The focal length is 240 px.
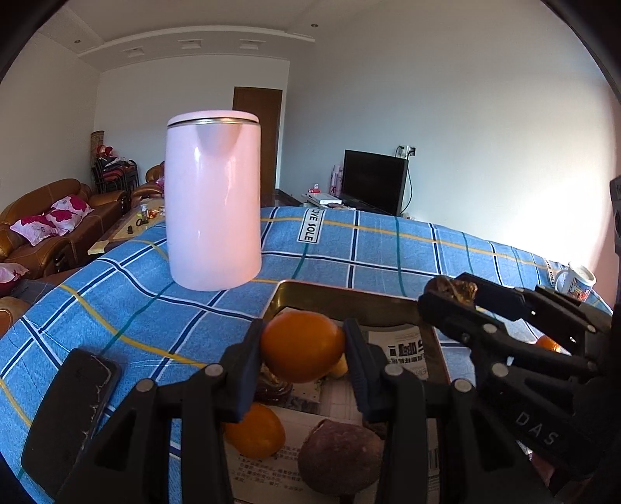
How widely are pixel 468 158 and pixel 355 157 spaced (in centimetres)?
100.3

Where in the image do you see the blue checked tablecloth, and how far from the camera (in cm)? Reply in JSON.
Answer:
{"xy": [388, 248], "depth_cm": 38.5}

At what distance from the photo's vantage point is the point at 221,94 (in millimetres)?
3078

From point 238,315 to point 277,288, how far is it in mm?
61

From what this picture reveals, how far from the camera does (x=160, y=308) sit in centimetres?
23.6

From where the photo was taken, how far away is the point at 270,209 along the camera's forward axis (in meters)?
0.446

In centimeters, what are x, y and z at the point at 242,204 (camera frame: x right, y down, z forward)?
(-7.2, -7.1, 26.7)

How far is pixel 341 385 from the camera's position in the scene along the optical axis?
0.177 m

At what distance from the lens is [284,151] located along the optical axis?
3915mm

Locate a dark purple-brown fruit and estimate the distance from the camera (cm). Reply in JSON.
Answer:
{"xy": [340, 458], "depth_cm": 8.8}

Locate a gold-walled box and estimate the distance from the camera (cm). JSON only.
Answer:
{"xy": [330, 297], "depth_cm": 23.5}

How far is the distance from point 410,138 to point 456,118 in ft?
1.485

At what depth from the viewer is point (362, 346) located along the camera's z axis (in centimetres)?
9.1

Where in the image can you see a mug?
(575, 281)

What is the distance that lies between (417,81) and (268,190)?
346.4 centimetres

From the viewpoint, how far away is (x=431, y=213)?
4.803 ft

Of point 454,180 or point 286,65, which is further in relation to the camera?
point 286,65

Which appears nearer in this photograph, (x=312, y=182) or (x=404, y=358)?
(x=404, y=358)

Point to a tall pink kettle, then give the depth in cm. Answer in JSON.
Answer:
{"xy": [212, 202], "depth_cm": 24.1}

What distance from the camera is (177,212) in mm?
242

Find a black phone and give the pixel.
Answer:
[66,415]

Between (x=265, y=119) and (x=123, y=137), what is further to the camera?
(x=265, y=119)

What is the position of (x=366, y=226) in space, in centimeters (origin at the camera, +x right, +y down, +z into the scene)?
(11.3, -6.9, 41.0)
